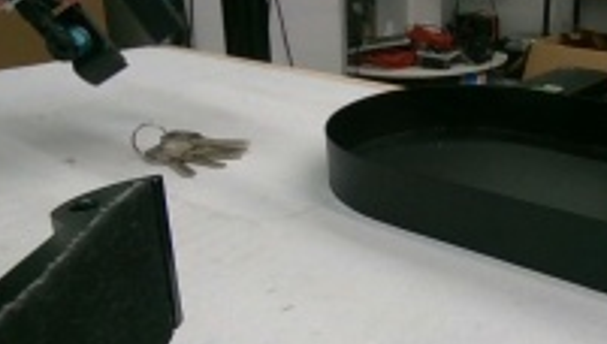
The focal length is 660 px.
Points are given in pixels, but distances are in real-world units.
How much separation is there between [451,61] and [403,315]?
290.2 centimetres

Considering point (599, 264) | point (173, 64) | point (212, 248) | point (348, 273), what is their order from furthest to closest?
1. point (173, 64)
2. point (212, 248)
3. point (348, 273)
4. point (599, 264)

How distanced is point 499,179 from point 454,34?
3122 millimetres

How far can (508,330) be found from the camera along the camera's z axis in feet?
0.718

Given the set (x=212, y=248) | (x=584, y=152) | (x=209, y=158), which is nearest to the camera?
(x=212, y=248)

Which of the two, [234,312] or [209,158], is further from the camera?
[209,158]

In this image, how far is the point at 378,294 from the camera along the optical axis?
24.9 centimetres

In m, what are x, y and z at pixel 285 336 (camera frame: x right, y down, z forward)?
(-0.005, 0.057, 0.230)

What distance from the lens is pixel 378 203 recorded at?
30.5 cm

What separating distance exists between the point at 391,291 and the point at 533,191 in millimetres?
121

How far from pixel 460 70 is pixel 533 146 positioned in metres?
2.695

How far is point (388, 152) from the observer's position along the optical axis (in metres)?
0.394

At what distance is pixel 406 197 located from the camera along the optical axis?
29.1 cm

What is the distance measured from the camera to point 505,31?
3.512 metres

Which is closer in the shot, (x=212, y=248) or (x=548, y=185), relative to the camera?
(x=212, y=248)

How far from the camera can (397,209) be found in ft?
0.977

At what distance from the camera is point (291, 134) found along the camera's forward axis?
44.5cm

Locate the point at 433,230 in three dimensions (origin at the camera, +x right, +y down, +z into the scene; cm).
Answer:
(5.8, 2.6, 28.6)

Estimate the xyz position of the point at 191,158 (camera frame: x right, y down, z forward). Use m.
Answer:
(-0.063, -0.008, 0.406)

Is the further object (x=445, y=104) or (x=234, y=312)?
(x=445, y=104)

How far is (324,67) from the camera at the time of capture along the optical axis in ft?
9.273

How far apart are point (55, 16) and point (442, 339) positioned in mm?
265

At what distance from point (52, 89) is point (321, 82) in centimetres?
22.7
